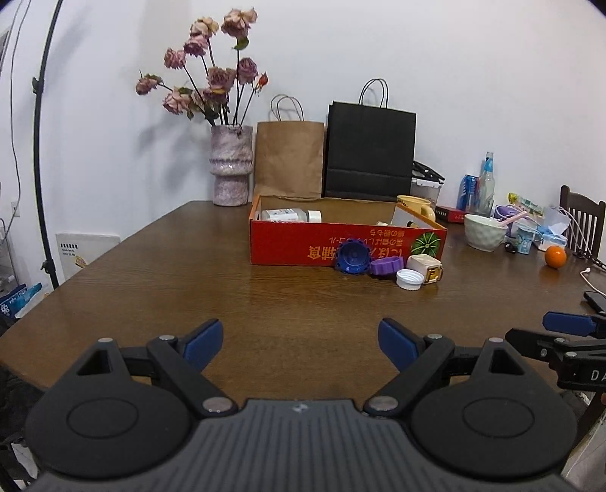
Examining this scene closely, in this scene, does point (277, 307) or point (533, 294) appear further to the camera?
point (533, 294)

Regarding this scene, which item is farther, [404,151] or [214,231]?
[404,151]

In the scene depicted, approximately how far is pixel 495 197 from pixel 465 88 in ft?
1.40

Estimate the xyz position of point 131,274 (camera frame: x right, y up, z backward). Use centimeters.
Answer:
(-25.4, -3.3, -36.7)

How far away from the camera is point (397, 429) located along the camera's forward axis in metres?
0.05

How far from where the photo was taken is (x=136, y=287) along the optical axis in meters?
0.34

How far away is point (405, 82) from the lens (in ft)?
2.50

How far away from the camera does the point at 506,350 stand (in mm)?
76

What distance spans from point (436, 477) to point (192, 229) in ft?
2.02

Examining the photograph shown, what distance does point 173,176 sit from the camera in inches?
34.72

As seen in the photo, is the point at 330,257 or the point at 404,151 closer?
the point at 330,257

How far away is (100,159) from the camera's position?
2.773ft

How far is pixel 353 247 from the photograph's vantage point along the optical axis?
41.0 centimetres

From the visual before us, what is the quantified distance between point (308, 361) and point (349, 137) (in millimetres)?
662

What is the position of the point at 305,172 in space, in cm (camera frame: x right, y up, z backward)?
(1.1, 23.3, -80.2)

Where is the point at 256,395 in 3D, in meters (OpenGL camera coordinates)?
(-0.036, -0.113, -0.202)

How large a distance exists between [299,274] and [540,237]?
0.77m

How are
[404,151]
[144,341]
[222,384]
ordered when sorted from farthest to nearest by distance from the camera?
[404,151], [144,341], [222,384]

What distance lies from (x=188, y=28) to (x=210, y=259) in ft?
2.80

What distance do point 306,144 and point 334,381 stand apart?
0.71 m

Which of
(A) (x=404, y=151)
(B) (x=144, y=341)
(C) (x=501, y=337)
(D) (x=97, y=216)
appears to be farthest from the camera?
(D) (x=97, y=216)

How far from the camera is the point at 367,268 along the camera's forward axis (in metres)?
0.41

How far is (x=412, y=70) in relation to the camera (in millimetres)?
744
